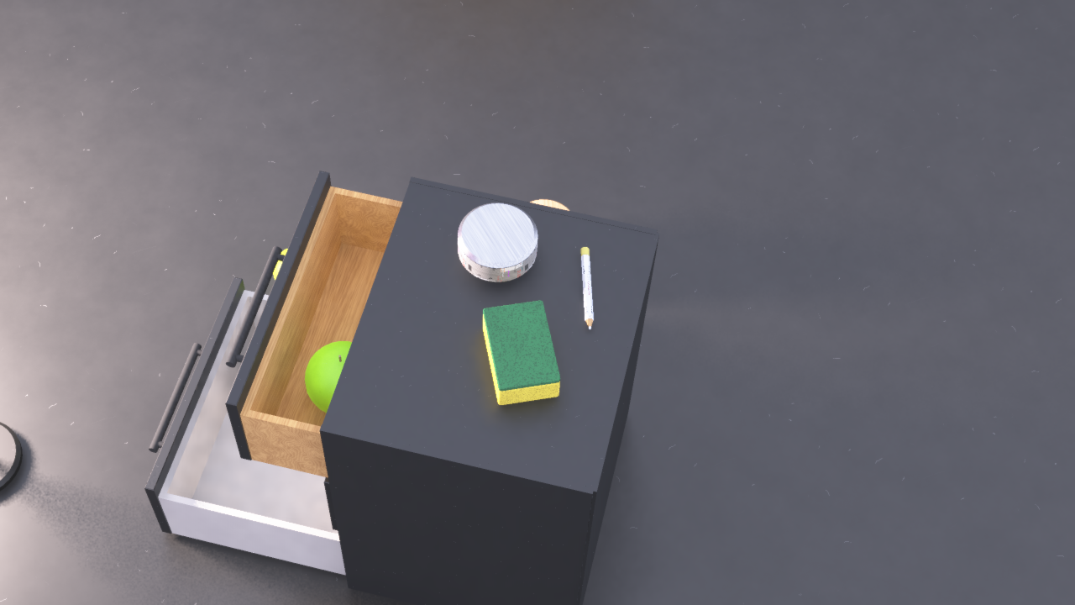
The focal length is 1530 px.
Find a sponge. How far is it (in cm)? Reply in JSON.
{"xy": [521, 352], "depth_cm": 154.2}
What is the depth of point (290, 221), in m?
2.164
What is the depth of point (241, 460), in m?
1.947
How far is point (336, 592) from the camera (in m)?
1.867
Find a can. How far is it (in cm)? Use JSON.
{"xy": [497, 242], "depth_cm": 161.5}
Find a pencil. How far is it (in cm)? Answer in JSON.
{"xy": [587, 286], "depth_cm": 162.0}
